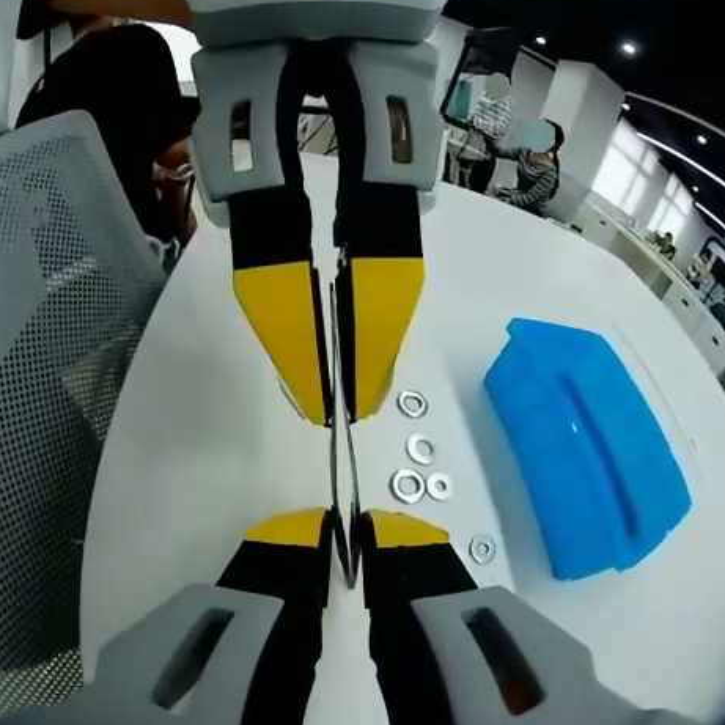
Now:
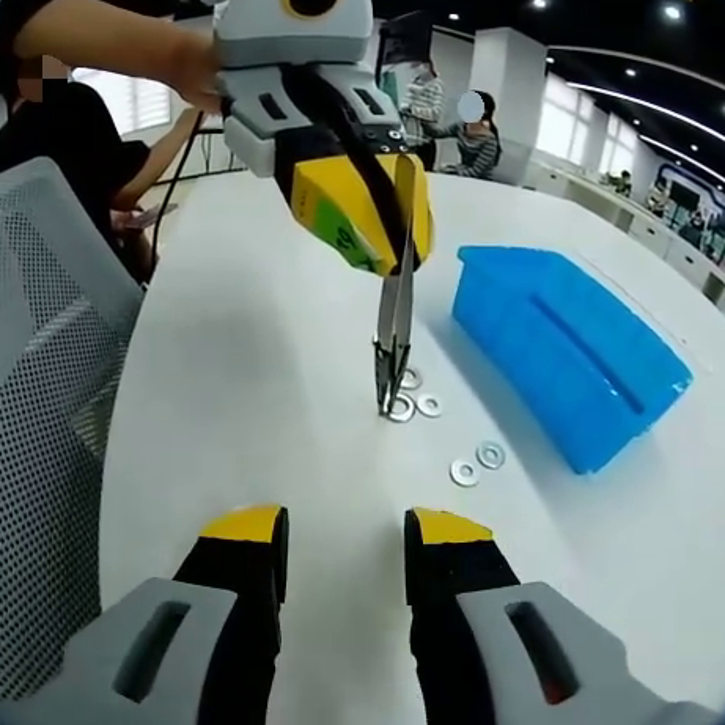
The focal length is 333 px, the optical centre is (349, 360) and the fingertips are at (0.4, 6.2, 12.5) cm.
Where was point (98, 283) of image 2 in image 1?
[120, 254]
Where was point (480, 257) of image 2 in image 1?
[527, 332]
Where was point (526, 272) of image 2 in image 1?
[566, 354]
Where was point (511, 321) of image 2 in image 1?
[539, 406]
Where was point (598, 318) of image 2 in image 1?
[621, 418]
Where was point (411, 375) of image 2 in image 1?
[427, 448]
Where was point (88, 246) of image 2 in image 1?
[115, 214]
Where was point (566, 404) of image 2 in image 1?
[565, 506]
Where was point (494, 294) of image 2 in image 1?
[530, 374]
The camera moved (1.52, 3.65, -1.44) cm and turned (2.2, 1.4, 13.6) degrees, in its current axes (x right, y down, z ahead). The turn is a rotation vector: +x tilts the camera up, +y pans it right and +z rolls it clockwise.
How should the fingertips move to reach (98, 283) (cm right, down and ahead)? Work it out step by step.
In image 1: (120, 254)
Lens distortion: too large to triangulate
Depth by eye ≈ 20.3 cm
Right of the camera ≈ -19.8 cm
Down from the camera ≈ -6.1 cm
From the fingertips = (right, down, depth) - fingertips = (-19.8, -6.1, 20.3) - (0.4, 6.2, 12.5) = (-20.2, -12.3, 7.8) cm
Would the fingertips close on that exact spot? no
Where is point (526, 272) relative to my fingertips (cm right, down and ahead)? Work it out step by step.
In image 1: (566, 354)
Lens distortion: large, but it mostly cancels out here
With the camera's turn undone = (566, 354) rotated by (-2.2, -1.4, -13.6) degrees = (548, 318)
Disparity in y = 318 - 272 = 46 px
Pixels from centre = 318 - 360 = -42 px
Depth = (focal length · move down - pixels from centre · move ahead) / disparity = (333 · 3.65 - (-42) · (-1.44)) / 46 = (1215.45 - 60.48) / 46 = 1154.97 / 46 = 25.1 cm
Right of the camera ≈ 15.2 cm
Down from the camera ≈ -7.6 cm
From the fingertips = (right, down, depth) - fingertips = (15.2, -7.6, 25.1) - (0.4, 6.2, 12.5) = (14.8, -13.8, 12.6) cm
Would the fingertips close on that exact spot? no
